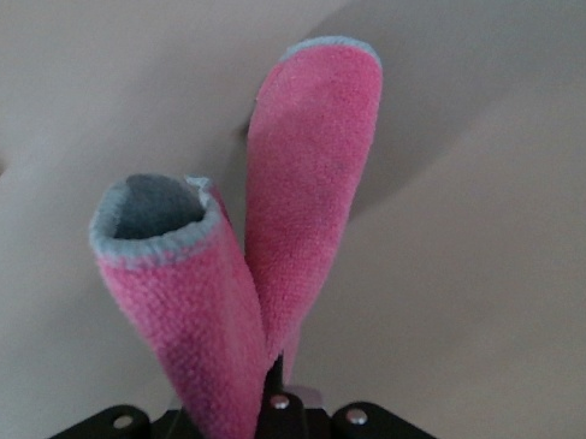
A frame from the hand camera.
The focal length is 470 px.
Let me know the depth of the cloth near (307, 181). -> Roughly 166 millimetres from the viewpoint.
